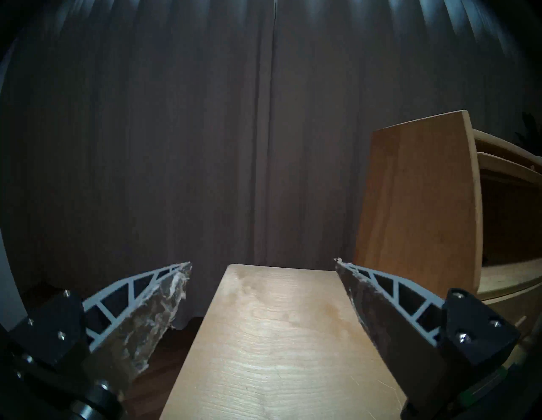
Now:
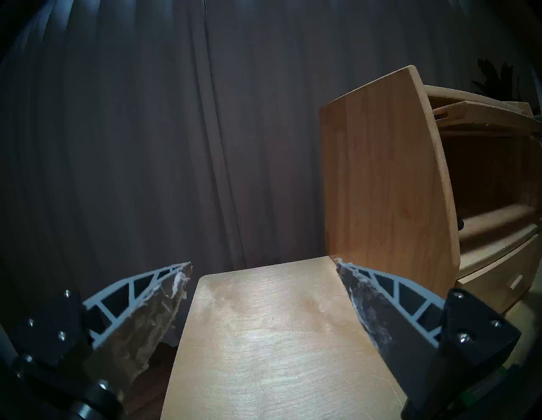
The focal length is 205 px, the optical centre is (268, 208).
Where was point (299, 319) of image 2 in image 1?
[319, 321]
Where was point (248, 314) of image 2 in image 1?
[271, 305]
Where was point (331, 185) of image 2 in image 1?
[370, 205]
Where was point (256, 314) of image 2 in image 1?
[278, 307]
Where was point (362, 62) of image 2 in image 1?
[416, 95]
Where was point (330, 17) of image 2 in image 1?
[391, 47]
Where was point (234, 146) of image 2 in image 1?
[279, 153]
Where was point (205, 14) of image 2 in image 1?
[275, 24]
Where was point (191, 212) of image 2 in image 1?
[226, 206]
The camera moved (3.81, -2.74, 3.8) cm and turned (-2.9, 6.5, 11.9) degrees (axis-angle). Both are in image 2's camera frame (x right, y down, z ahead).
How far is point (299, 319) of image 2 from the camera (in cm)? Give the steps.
Same point in image 1: (319, 321)
Lens distortion: small
With the camera's turn undone = (319, 321) rotated by (2.9, -6.5, -11.9) degrees = (314, 295)
Shift in y = 295 - 319 = -24 px
Pixels from centre = 295 - 208 = 87 px
Depth = (focal length * move down - pixels from centre * move ahead) / shift = (205 * (-2.74) - 87 * 3.8) / (-24) = (-561.7 - 330.6) / (-24) = -892.3 / (-24) = 37.2 cm
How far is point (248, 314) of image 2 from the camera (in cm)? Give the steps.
Same point in image 1: (271, 305)
Lens distortion: small
With the camera's turn undone = (271, 305) rotated by (2.9, -6.5, -11.9) degrees = (267, 292)
Shift in y = 292 - 314 = -22 px
Pixels from centre = 292 - 208 = 84 px
Depth = (focal length * move down - pixels from centre * move ahead) / shift = (205 * (-2.74) - 84 * 3.8) / (-22) = (-561.7 - 319.2) / (-22) = -880.9 / (-22) = 40.0 cm
